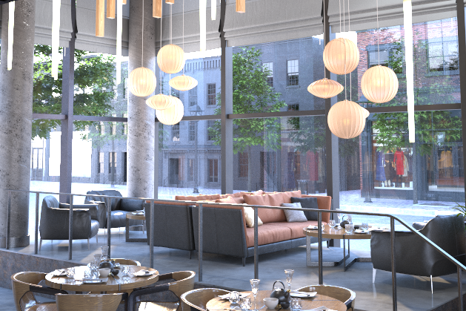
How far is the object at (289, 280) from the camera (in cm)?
538.5
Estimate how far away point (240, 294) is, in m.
5.383
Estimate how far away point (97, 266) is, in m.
6.177
